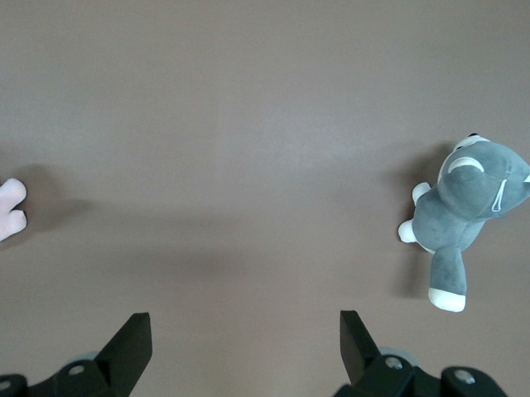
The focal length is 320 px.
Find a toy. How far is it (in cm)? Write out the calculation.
Pixel: (12, 190)
Edges: (13, 179), (13, 234)
Size in pixels = 234 − 179 = 55 px
Real size ≈ 9.6 cm
Depth = focal length × real size ÷ size in pixels = 320 × 9.6 ÷ 55 = 55.9 cm
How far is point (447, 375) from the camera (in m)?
0.096
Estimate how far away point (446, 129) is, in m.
0.573
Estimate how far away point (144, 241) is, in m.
0.579
